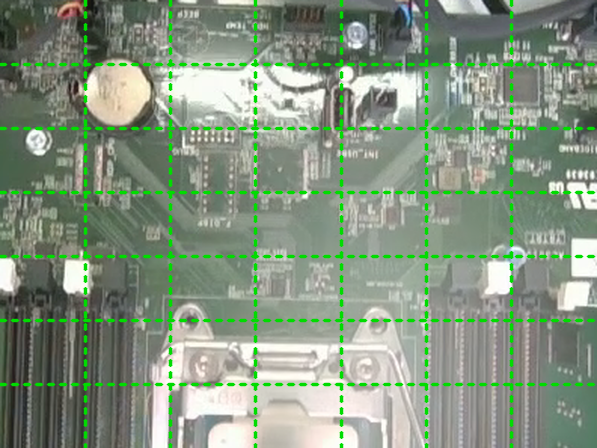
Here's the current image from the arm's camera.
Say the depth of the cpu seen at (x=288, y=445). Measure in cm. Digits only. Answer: 16.6
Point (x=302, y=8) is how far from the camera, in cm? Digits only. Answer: 18.2
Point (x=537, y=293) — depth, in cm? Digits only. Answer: 17.4
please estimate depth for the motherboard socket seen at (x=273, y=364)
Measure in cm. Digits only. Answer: 17.0
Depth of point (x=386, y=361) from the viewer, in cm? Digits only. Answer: 17.6
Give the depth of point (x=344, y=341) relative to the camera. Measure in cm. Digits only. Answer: 17.6
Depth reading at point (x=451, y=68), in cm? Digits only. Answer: 19.0
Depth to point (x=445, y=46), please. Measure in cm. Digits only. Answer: 19.0
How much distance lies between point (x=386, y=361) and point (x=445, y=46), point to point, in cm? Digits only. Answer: 9.7
